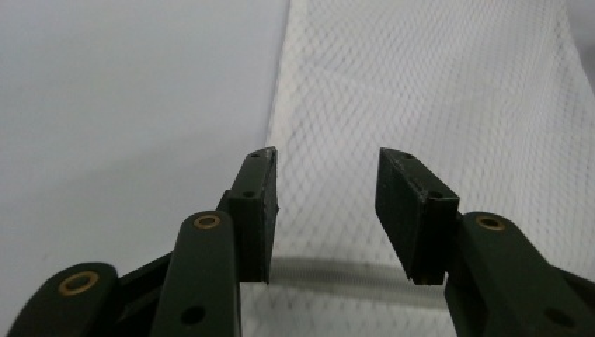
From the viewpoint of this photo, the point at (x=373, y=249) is 0.158 meters away.
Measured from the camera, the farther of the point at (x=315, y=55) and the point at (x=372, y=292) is the point at (x=315, y=55).
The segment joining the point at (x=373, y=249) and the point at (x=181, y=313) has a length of 0.126 meters.
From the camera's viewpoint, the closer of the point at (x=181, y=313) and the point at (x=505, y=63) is the point at (x=181, y=313).
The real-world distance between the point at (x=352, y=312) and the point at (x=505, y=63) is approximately 0.243 meters.
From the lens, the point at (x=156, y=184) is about 0.133 meters away.
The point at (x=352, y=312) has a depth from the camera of 0.144 meters.
